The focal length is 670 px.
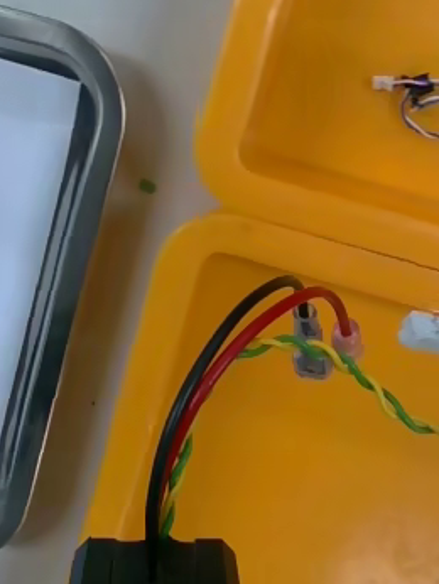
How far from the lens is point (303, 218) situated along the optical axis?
24.1 centimetres

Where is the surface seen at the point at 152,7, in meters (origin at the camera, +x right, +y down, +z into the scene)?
(-0.029, -0.126, 0.283)

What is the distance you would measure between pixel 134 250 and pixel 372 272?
117mm

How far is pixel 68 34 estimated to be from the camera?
256mm

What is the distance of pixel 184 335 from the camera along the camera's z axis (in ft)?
0.838

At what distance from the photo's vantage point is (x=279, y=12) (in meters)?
0.223

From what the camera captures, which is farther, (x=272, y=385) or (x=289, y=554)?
(x=289, y=554)

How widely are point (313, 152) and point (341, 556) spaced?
201 millimetres

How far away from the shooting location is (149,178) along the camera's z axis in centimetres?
30.4

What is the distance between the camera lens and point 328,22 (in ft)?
0.929

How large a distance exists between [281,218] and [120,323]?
0.115m

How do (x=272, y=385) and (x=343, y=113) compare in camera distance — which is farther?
(x=272, y=385)

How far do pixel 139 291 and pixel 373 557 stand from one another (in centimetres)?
17.7

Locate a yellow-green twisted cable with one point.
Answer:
[409, 417]

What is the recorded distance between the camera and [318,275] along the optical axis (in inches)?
9.69

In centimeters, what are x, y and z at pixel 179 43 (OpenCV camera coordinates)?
(-1.7, -11.1, 28.8)

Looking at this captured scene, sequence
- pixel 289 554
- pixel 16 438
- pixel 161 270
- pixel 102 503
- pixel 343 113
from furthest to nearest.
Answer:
pixel 289 554 > pixel 16 438 > pixel 343 113 > pixel 102 503 > pixel 161 270

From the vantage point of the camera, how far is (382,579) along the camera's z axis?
1.157ft
